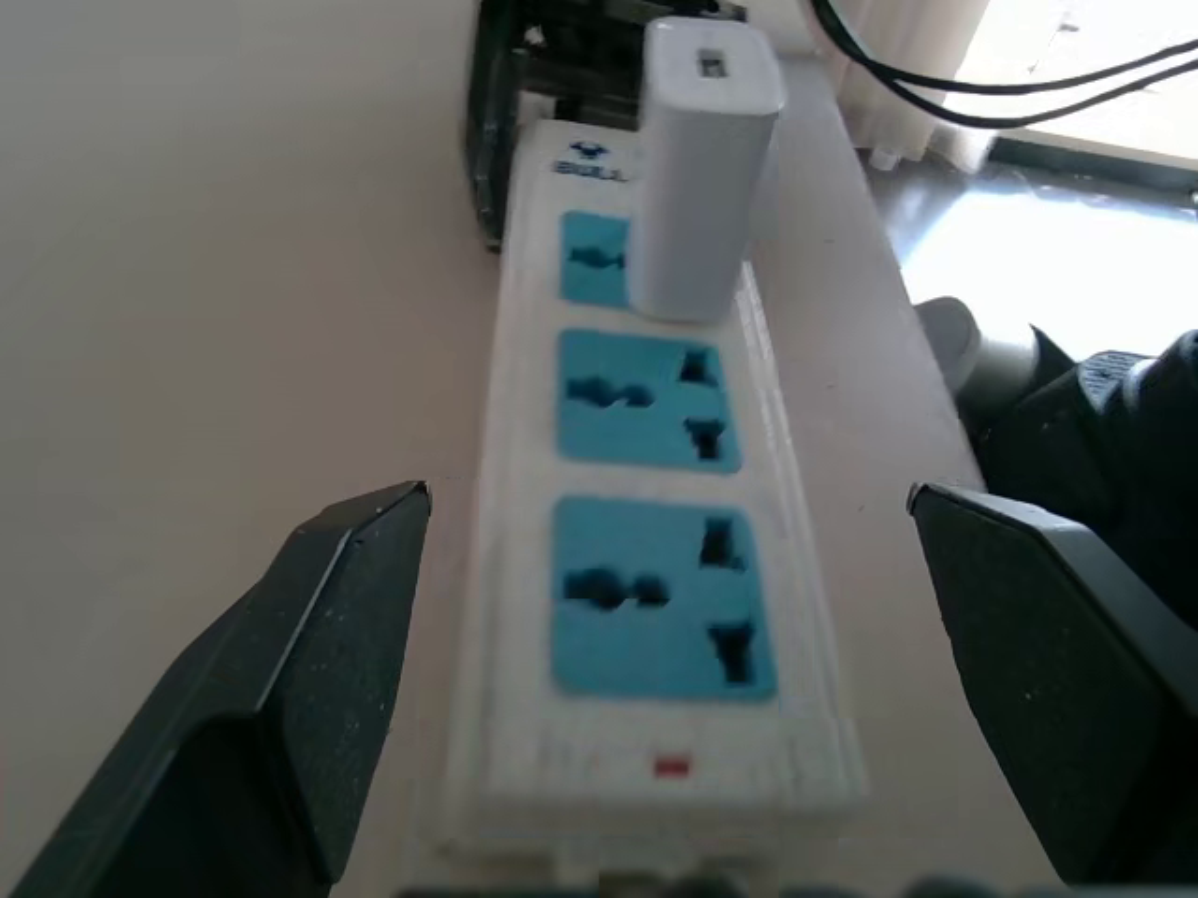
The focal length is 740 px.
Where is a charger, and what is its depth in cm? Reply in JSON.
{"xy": [697, 169], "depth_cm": 13.4}
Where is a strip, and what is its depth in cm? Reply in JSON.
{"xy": [646, 543], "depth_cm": 12.2}
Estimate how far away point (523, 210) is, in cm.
17.4
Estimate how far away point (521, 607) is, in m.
0.111
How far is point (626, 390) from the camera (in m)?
0.148
